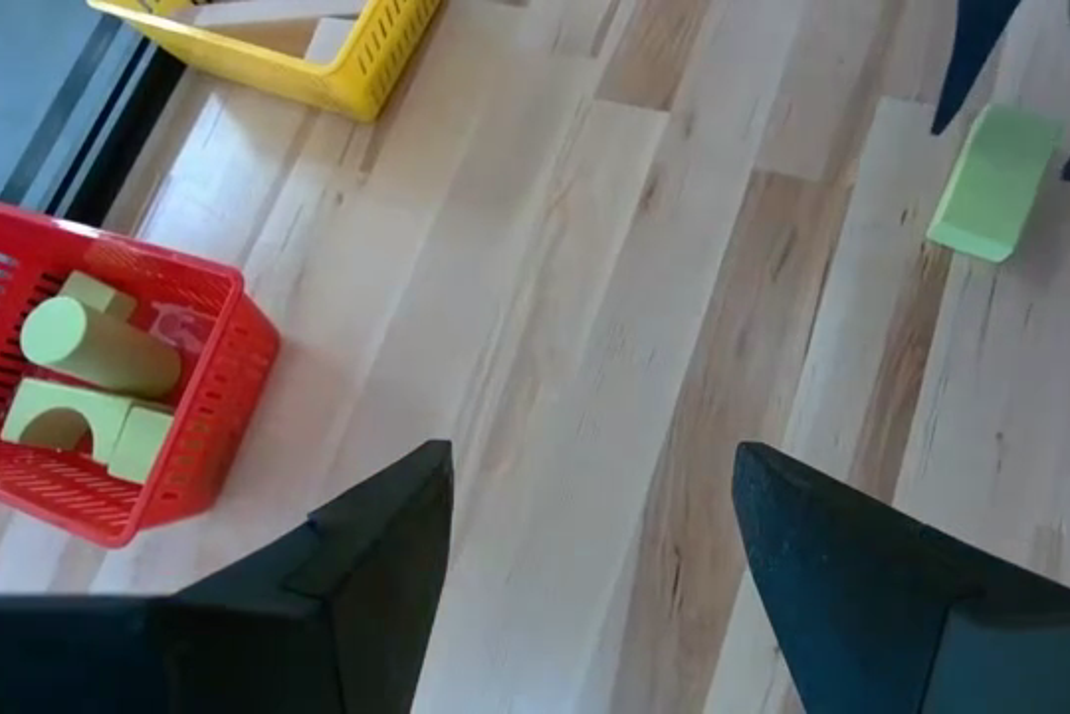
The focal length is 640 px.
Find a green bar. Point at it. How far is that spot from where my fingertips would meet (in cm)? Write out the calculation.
Where the fingertips would meet: at (607, 475), depth: about 11.0 cm
Green bar: at (997, 183), depth: about 25.4 cm
Forward = object depth - fingertip depth = 25.4 - 11.0 = 14.4 cm
Right of the fingertips: about 17.0 cm
Down from the fingertips: about -9.1 cm
Distance = sqrt(forward^2 + right^2 + down^2) = sqrt(14.4^2 + 17.0^2 + (-9.1)^2) = 24.1 cm
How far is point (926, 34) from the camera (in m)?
0.291
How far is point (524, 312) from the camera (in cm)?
29.1
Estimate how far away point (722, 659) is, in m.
0.242
